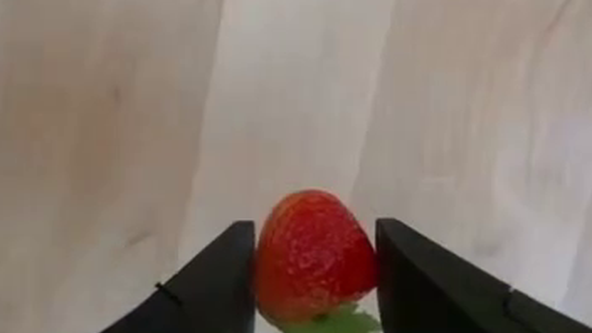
Operator: Which is further off, the spot at pixel column 199, row 202 or the spot at pixel column 190, row 318?
Robot: the spot at pixel column 199, row 202
Operator: Find the depth of the spot at pixel column 24, row 64. Roughly is fine.
Robot: approximately 11 centimeters
Operator: Where along the depth axis is the spot at pixel column 49, row 73, counting from the camera? Roughly is fine.
Robot: approximately 12 centimeters
Operator: what depth is the spot at pixel column 123, row 259 at
Roughly is fine.
Robot: approximately 13 centimeters
Operator: Please tell me the depth of the spot at pixel column 491, row 34 as seen from the camera. Roughly is fine.
Robot: approximately 16 centimeters
